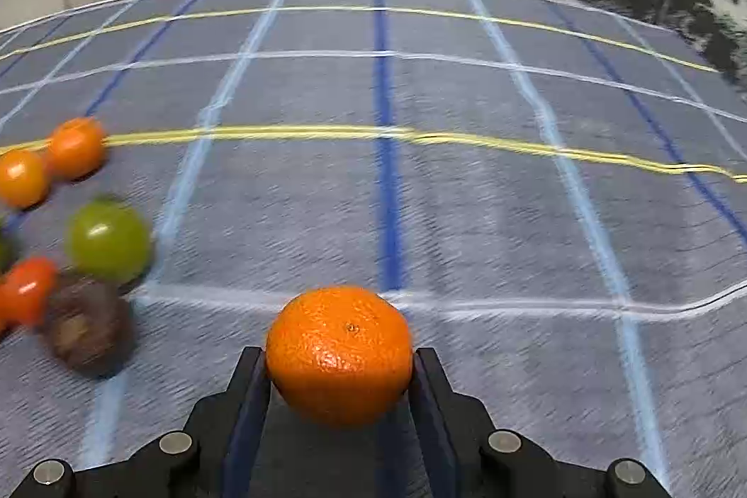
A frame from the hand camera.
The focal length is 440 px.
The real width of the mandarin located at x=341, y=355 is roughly 0.038 m.
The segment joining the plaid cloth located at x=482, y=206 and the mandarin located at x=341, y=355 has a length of 0.126 m.
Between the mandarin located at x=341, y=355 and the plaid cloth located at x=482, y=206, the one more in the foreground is the mandarin.
